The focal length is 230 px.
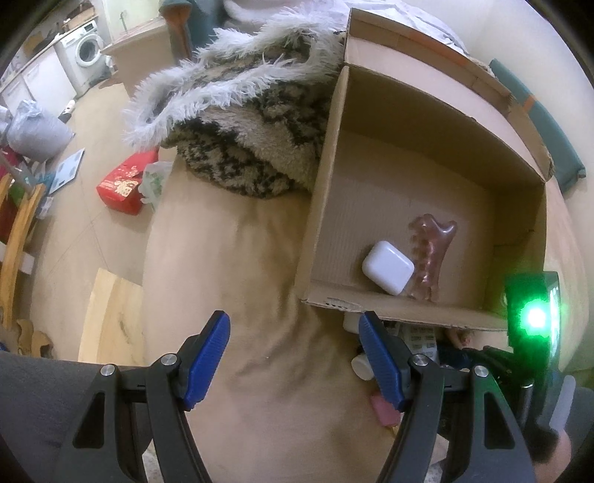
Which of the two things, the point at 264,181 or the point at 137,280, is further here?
the point at 137,280

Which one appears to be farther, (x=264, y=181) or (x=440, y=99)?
(x=264, y=181)

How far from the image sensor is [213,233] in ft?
0.75

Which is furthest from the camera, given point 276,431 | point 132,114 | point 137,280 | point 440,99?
point 137,280

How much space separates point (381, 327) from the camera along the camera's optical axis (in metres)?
0.10

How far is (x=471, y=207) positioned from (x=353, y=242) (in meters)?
0.18

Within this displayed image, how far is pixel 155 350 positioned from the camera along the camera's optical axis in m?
0.18

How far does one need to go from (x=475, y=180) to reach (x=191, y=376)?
0.35 metres

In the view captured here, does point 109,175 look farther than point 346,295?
Yes

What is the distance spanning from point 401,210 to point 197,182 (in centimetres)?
24.0

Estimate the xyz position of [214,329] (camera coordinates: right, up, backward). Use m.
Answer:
(-0.037, -0.036, -0.097)

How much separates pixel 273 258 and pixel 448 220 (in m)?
0.21

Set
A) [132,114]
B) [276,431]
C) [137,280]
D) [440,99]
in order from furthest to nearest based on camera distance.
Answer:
1. [137,280]
2. [132,114]
3. [276,431]
4. [440,99]

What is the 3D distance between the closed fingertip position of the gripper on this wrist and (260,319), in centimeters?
8.4

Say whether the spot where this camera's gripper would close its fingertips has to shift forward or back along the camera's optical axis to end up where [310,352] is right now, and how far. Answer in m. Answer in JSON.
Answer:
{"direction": "forward", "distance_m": 0.068}

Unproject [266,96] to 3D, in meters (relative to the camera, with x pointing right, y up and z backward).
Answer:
(-0.028, 0.155, -0.187)

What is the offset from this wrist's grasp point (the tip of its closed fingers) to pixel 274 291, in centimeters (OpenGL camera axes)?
(-1.9, -0.2, -8.4)

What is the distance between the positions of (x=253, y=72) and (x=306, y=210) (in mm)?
167

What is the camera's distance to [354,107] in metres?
0.18

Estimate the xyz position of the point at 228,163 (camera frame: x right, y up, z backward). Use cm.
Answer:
(-7.2, 9.6, -22.7)

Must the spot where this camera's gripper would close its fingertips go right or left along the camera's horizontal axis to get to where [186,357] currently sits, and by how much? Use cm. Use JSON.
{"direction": "left", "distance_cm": 4.3}

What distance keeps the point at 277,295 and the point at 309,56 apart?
0.26 m

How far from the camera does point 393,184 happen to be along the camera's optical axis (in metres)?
0.23

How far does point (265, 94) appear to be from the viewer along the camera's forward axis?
0.19m

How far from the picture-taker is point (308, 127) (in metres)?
0.20

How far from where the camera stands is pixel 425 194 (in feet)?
0.76

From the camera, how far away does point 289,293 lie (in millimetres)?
215
